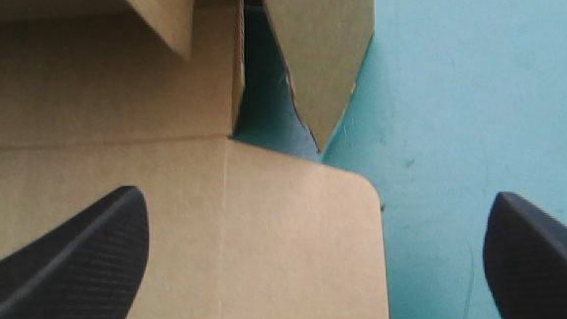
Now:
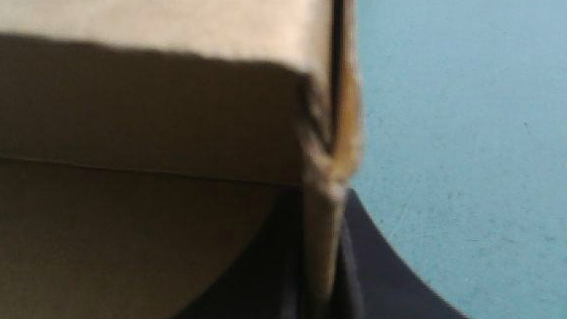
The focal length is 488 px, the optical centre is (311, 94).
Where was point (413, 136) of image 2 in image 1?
out of view
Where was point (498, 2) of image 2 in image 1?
out of view
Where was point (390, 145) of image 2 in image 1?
out of view
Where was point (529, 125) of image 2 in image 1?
out of view
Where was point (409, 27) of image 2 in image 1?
out of view
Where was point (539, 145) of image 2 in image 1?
out of view
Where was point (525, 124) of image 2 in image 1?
out of view
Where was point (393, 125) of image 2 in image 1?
out of view
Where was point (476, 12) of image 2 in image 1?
out of view
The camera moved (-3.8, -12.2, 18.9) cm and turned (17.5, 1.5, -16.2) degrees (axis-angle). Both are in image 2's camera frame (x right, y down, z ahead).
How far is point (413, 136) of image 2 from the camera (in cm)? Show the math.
In image 1: out of view, so can't triangulate
Estimated depth ≈ 28.1 cm
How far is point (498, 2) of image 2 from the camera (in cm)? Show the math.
In image 1: out of view, so can't triangulate
Estimated depth ≈ 35.6 cm
